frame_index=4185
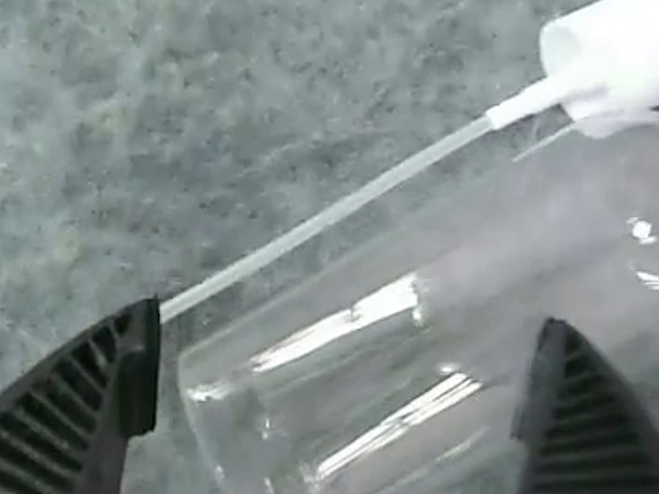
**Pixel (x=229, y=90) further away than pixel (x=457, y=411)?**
Yes.

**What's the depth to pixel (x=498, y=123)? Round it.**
17 cm.

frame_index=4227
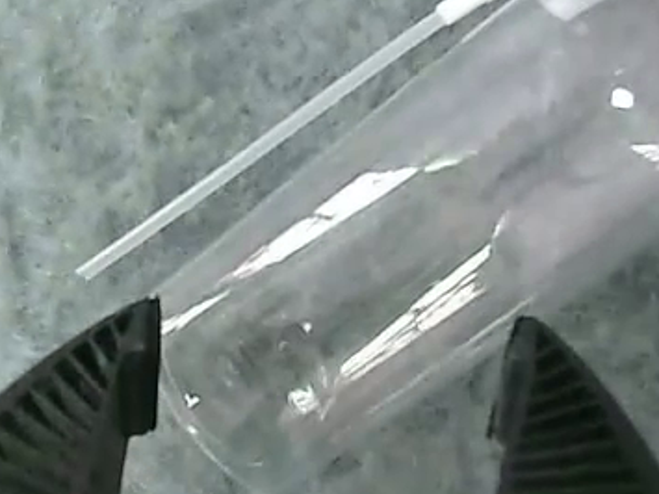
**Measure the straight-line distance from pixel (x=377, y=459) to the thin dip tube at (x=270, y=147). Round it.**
6 cm.

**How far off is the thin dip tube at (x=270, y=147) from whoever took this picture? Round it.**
17 cm.

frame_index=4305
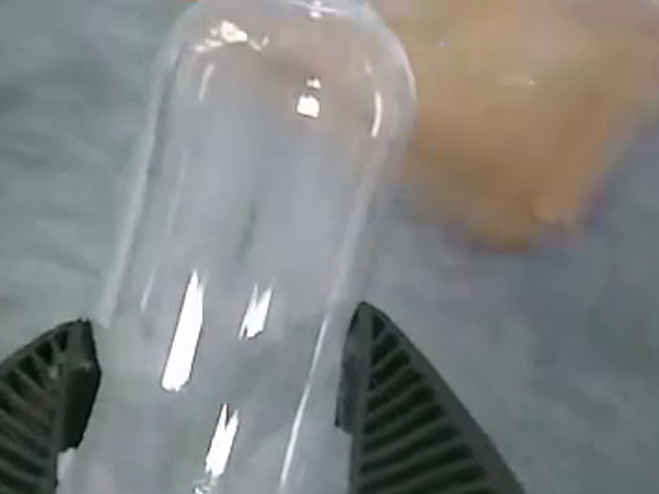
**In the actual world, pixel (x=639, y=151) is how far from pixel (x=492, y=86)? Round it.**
6 cm.

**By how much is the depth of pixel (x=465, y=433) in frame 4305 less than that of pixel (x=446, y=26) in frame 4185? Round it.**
7 cm.

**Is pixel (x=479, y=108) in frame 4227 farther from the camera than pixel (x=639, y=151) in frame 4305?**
No.

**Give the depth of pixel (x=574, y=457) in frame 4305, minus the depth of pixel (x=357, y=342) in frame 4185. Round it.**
15 cm.

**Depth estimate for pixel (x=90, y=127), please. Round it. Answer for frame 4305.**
32 cm.

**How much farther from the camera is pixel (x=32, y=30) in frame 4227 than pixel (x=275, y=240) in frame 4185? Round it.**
3 cm.

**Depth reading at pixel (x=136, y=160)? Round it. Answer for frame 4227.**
18 cm.

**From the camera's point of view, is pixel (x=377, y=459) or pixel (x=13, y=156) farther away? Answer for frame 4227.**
Pixel (x=13, y=156).

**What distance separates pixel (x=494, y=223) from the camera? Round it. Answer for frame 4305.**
30 cm.

